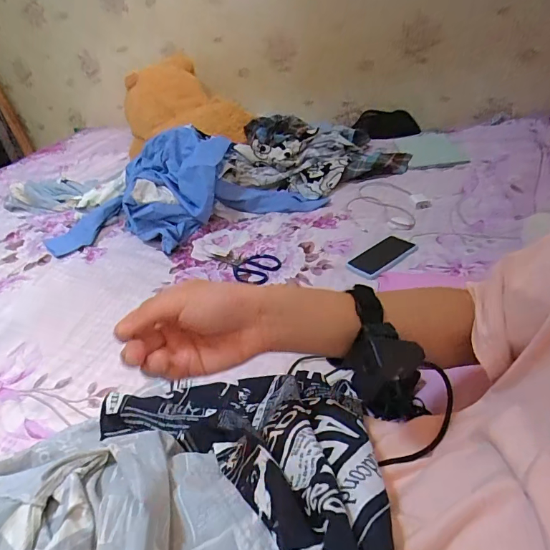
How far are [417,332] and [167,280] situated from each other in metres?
0.660

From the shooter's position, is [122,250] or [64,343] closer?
[64,343]

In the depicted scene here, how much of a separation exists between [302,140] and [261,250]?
502 millimetres

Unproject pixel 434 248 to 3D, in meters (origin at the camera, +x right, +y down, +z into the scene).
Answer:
(0.361, -0.061, 0.908)

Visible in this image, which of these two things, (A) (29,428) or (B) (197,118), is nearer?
(A) (29,428)

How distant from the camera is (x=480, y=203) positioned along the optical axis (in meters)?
1.026

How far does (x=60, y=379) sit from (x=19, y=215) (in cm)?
82.6

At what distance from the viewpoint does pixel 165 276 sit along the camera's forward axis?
0.951 metres

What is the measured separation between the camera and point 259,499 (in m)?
0.310

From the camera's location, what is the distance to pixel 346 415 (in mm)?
381

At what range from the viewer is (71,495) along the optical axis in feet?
1.211

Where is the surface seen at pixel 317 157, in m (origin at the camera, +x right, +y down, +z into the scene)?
(0.136, -0.377, 1.282)

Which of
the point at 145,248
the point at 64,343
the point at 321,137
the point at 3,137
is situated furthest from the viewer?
the point at 3,137

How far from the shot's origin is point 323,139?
4.366 ft

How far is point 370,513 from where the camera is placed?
0.241m

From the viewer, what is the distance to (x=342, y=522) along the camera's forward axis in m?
0.219

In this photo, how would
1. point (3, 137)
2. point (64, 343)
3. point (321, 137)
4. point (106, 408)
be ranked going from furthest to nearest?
1. point (3, 137)
2. point (321, 137)
3. point (64, 343)
4. point (106, 408)

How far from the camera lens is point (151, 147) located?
1.109 m

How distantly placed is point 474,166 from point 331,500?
1198mm

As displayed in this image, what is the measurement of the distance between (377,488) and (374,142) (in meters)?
1.389

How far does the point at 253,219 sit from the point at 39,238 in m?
0.609

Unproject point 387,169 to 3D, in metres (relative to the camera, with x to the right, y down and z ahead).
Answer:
(0.349, -0.327, 1.239)

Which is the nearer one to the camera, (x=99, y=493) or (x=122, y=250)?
(x=99, y=493)
